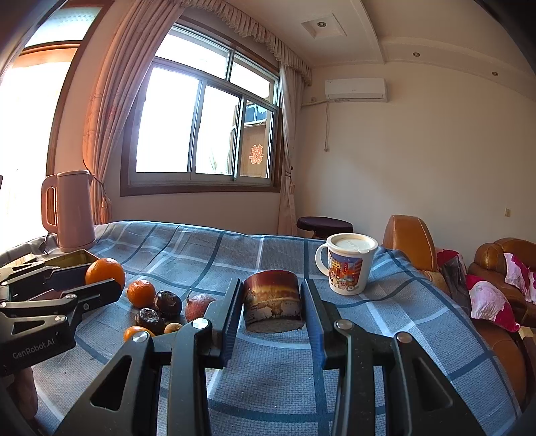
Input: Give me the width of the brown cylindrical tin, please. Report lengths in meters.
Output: Around 0.032 m, I'd say.
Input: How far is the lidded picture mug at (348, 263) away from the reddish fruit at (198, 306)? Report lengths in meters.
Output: Approximately 0.244 m.
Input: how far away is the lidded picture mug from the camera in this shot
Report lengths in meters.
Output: The lidded picture mug sits about 0.328 m away.
